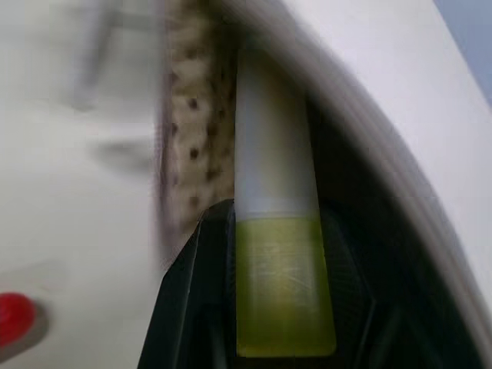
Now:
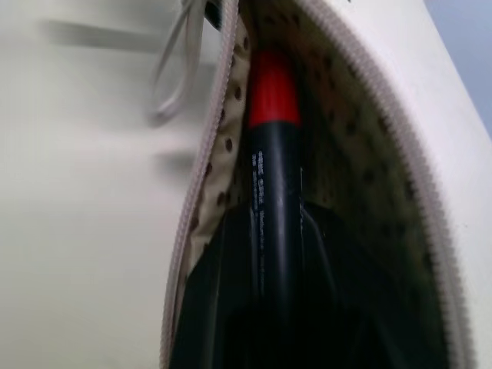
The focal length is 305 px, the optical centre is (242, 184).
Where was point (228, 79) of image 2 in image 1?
moved
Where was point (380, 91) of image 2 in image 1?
moved
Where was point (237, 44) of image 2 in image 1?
moved
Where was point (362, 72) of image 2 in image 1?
moved
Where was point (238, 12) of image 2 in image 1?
moved
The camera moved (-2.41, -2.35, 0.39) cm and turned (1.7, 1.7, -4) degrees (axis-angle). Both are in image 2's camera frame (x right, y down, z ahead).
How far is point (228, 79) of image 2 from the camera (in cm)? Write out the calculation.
Same point in image 1: it moved, so can't triangulate
Estimated depth ≈ 8.1 cm
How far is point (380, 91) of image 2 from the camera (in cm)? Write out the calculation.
Same point in image 1: it moved, so can't triangulate
Estimated depth ≈ 6.6 cm
